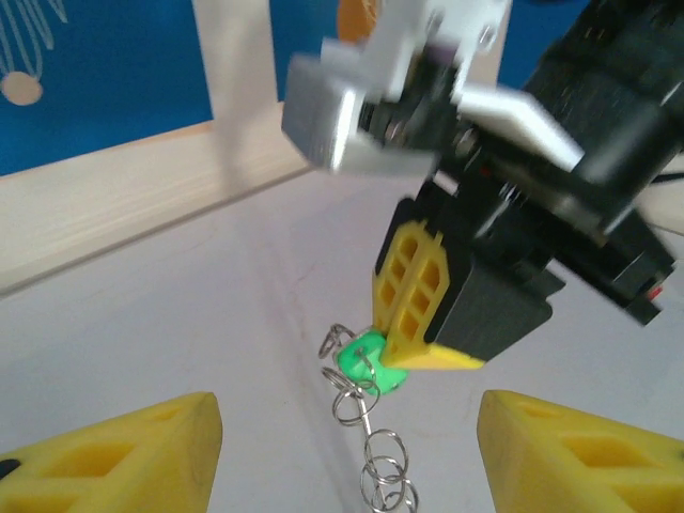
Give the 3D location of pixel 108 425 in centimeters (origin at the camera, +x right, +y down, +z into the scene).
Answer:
(-4.2, 3.1, 7.5)

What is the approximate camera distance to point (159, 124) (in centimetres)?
59.7

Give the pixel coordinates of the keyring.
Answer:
(376,460)

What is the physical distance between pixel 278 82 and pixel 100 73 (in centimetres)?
27.9

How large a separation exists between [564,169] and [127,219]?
24.73 inches

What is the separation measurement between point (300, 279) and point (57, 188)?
337mm

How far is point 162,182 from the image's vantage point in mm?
636

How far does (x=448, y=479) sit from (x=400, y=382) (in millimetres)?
186

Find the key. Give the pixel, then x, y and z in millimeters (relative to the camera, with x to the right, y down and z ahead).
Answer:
(369, 360), at (11, 44, 176)

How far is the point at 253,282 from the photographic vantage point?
1.730 ft

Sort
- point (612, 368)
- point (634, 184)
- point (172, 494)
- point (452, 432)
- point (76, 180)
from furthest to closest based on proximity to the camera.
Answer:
point (76, 180) → point (612, 368) → point (452, 432) → point (634, 184) → point (172, 494)

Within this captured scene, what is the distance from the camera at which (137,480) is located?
0.198 ft

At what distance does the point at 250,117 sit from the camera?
2.298 ft

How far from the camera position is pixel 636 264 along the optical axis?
0.123m

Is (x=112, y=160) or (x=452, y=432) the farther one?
(x=112, y=160)

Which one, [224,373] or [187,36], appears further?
[187,36]

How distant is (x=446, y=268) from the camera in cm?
14.6

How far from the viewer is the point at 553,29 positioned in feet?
2.101

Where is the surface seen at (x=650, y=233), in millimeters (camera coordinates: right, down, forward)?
(86, -6, 116)
